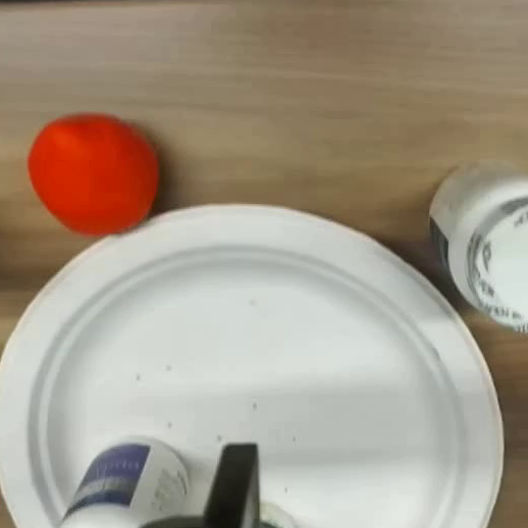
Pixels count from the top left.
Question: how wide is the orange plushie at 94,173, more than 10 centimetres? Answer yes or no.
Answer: no

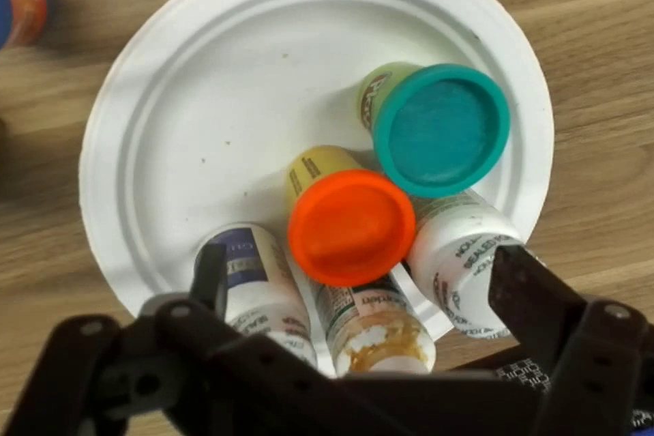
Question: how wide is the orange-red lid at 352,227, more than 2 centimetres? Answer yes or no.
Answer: yes

